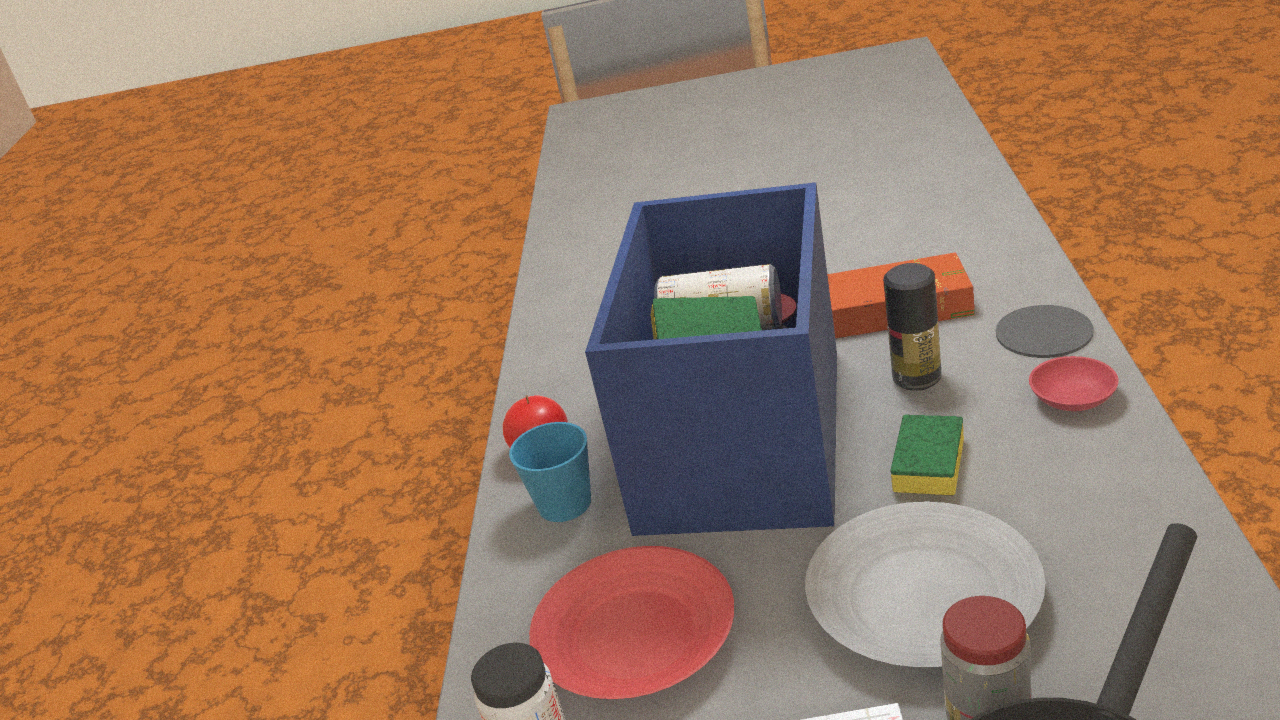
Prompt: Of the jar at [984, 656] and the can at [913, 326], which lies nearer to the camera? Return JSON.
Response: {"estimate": "jar"}

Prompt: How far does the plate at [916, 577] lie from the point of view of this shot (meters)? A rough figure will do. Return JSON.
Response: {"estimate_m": 1.1}

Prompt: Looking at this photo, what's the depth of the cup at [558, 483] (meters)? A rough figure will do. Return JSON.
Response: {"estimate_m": 1.2}

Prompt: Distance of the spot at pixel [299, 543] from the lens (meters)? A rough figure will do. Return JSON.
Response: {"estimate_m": 2.4}

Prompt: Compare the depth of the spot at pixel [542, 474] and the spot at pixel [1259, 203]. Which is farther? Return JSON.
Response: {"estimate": "spot at pixel [1259, 203]"}

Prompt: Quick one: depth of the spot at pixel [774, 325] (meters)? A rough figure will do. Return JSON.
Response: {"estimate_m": 1.2}

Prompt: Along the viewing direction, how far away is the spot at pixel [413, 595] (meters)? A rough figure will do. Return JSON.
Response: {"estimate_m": 2.2}

